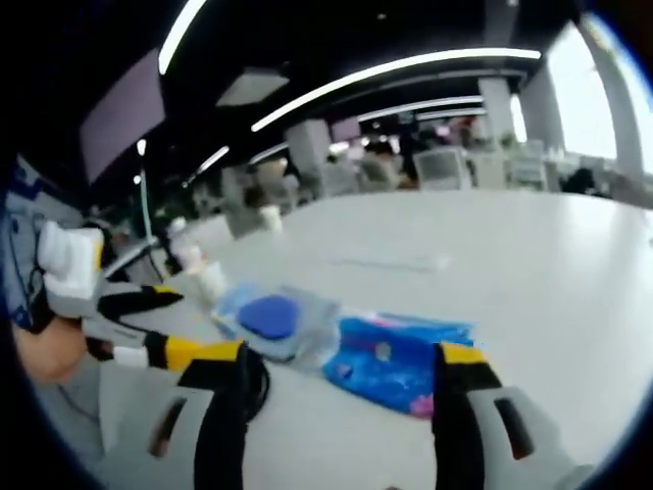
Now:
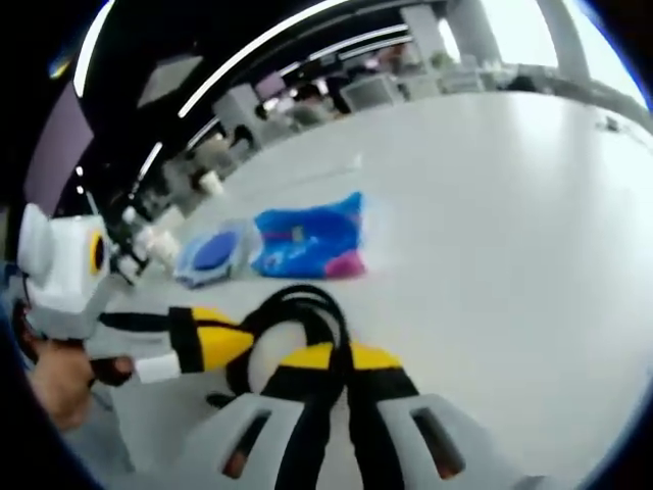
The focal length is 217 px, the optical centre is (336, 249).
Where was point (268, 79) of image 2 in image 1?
[345, 122]
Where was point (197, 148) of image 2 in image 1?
[260, 165]
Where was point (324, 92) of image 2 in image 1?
[397, 151]
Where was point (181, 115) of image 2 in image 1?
[253, 129]
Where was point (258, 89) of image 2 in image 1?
[333, 129]
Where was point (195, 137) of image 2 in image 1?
[261, 154]
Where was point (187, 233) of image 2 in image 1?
[233, 262]
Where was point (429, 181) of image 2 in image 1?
[515, 318]
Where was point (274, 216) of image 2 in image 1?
[365, 327]
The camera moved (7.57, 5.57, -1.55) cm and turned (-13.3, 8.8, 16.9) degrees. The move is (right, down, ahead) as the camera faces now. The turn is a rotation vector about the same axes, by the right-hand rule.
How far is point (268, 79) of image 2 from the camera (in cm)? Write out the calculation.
Match in image 1: (345, 122)
Lens distortion: too large to triangulate
Depth ≈ 246.7 cm
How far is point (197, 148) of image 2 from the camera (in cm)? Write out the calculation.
Match in image 1: (260, 165)
Lens distortion: too large to triangulate
Depth ≈ 372.4 cm
